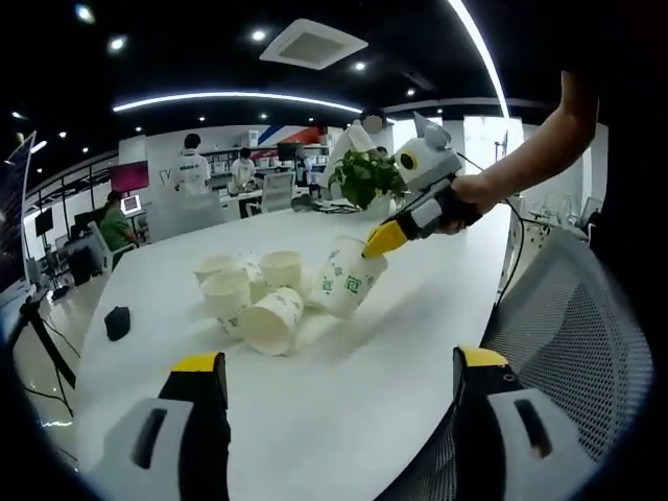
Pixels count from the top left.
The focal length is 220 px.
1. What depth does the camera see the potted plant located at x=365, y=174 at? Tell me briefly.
The distance from the camera to the potted plant located at x=365, y=174 is 828 millimeters.
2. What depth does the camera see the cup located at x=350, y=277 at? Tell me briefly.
The distance from the camera to the cup located at x=350, y=277 is 244 millimeters.
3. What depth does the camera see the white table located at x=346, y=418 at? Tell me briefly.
The distance from the camera to the white table located at x=346, y=418 is 171 millimeters.
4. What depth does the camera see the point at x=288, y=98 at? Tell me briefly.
The distance from the camera to the point at x=288, y=98 is 3485 millimeters.
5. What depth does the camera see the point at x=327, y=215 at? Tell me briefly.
The distance from the camera to the point at x=327, y=215 is 1073 millimeters.
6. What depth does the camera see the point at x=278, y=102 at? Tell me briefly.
The distance from the camera to the point at x=278, y=102 is 4228 millimeters.
